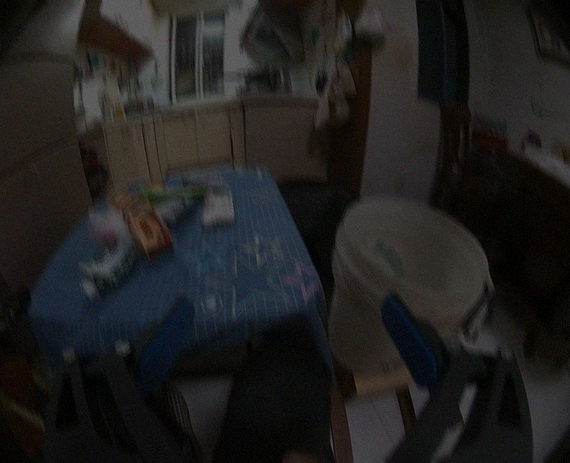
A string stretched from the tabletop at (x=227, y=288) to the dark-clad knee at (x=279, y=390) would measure 149 mm.
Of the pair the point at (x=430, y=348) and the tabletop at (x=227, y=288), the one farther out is the tabletop at (x=227, y=288).
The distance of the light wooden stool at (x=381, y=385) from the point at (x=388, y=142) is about 1125 mm.
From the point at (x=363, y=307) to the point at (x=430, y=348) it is 199 mm.
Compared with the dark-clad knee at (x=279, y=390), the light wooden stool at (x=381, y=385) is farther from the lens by 118 mm.
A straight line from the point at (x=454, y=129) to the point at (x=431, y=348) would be 1666 mm long.
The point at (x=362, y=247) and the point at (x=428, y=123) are 1182 mm apart.
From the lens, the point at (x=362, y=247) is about 427 mm away.
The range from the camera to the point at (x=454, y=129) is 1079 mm.
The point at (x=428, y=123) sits 1052 mm from the camera.
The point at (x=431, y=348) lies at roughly 61 mm from the camera.
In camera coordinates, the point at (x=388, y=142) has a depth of 1053 mm.
